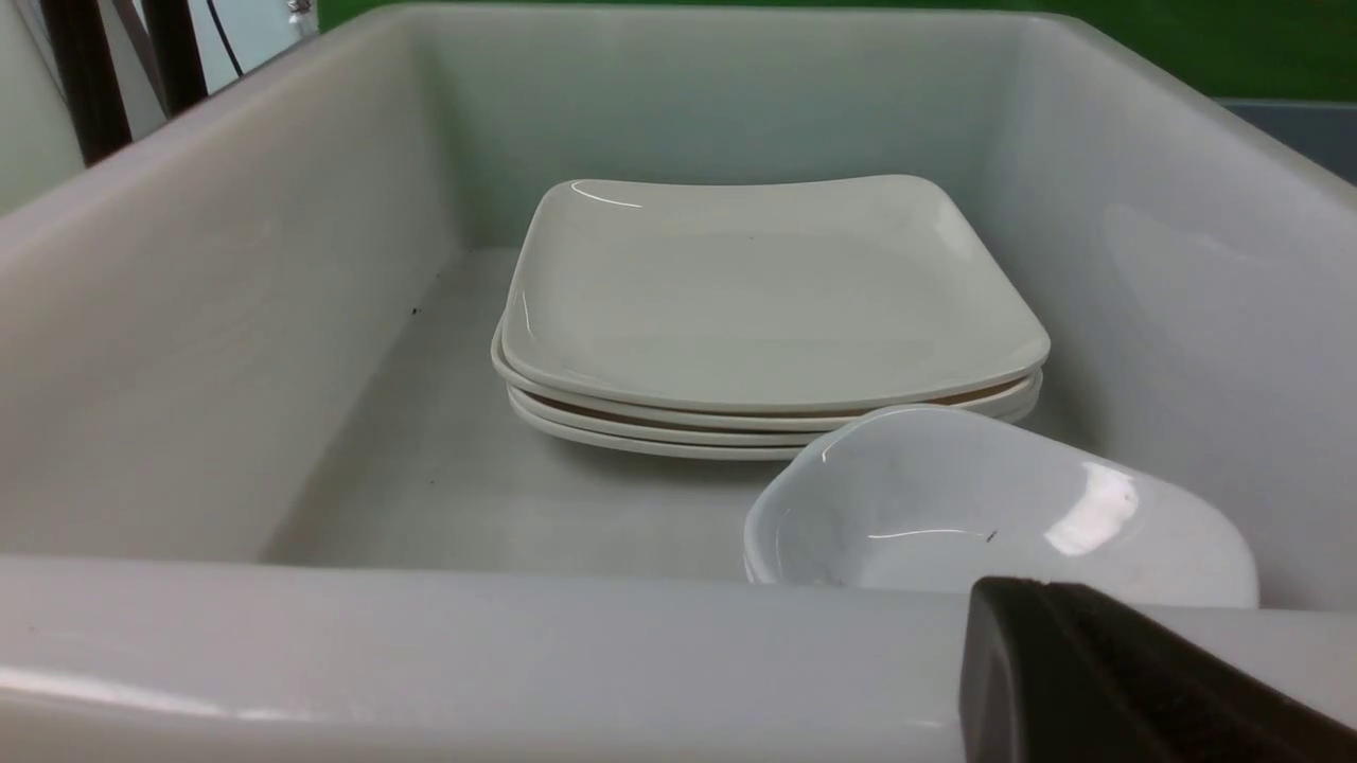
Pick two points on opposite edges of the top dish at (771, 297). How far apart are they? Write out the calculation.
Real size ≈ 23.4 cm
Edges: (509, 298), (1016, 291)
Size in pixels = √((1016 − 509)² + (298 − 291)²) = 507 px
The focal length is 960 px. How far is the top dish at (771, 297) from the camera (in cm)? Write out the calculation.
Depth = focal length × real size ÷ size in pixels = 960 × 23.4 ÷ 507 = 44.3 cm
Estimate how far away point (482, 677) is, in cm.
12.8
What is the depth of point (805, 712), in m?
0.123
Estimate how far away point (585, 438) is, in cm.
38.4
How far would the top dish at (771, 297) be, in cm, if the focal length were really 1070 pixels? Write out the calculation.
Depth = focal length × real size ÷ size in pixels = 1070 × 23.4 ÷ 507 = 49.4 cm
